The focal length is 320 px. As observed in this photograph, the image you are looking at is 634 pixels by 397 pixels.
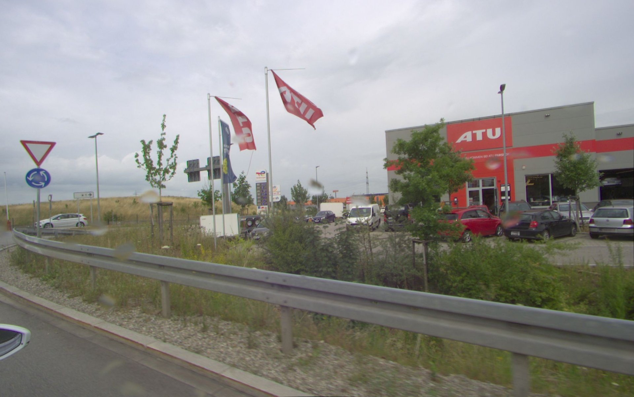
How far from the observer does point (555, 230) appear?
14.9m

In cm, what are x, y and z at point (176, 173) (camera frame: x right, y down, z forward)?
(-568, -120, 1302)

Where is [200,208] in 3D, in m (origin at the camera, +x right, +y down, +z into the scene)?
(-23.68, 0.87, 65.98)

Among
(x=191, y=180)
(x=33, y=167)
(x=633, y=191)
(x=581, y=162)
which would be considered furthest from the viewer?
(x=191, y=180)

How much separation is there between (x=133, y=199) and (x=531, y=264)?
220 ft

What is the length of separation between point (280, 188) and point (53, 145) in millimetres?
28906

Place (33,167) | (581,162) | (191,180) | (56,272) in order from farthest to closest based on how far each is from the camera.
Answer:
1. (191,180)
2. (581,162)
3. (33,167)
4. (56,272)

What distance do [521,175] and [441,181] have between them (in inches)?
975

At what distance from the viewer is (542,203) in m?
32.1

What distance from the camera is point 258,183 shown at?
38697 millimetres

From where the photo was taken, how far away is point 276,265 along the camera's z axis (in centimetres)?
1123

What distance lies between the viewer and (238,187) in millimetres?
32673

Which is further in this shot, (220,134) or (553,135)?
(553,135)

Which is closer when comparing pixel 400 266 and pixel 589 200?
pixel 400 266

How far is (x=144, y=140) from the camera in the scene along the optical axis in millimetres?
11877

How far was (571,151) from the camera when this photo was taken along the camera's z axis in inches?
709

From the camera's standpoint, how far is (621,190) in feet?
95.4

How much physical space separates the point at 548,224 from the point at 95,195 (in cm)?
3228

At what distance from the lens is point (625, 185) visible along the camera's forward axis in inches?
1374

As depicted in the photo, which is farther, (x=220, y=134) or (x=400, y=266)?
(x=220, y=134)

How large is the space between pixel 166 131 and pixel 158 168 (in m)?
1.68

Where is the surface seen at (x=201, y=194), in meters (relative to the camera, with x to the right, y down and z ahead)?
(-10.12, -0.89, 28.44)

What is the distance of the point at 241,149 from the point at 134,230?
6471mm
